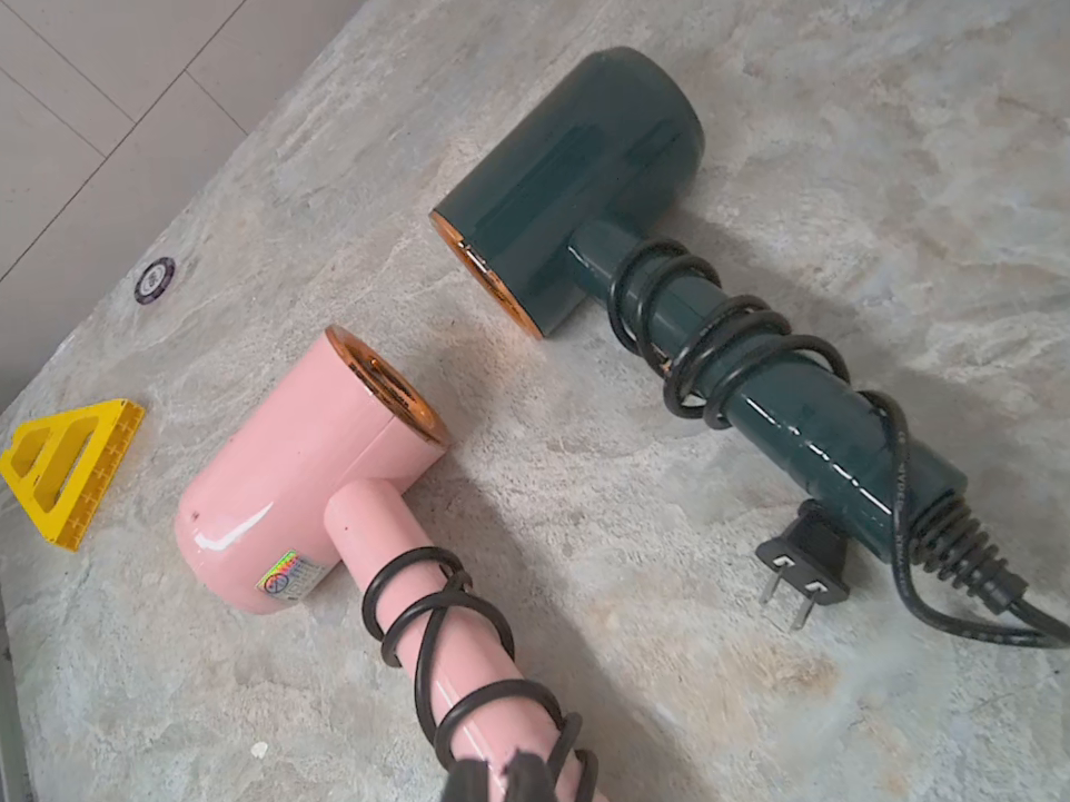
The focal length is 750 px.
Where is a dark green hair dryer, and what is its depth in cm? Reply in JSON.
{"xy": [545, 220], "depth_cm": 32.3}
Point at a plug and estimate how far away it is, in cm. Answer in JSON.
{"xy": [805, 558], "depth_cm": 24.4}
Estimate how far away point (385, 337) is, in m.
0.43
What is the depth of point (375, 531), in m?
0.31
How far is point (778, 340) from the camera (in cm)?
25.4
